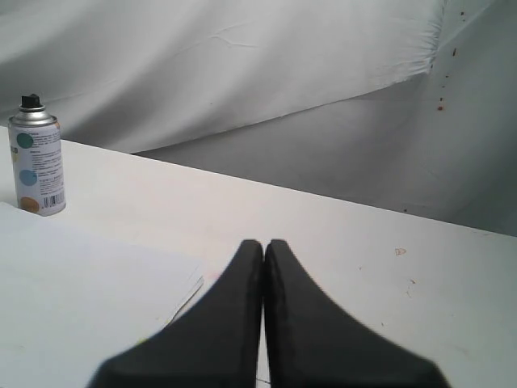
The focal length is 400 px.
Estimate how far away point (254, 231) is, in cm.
59.7
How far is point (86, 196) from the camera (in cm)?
65.1
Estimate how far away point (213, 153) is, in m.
1.04
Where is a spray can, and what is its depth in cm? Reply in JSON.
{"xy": [35, 158], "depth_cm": 55.9}
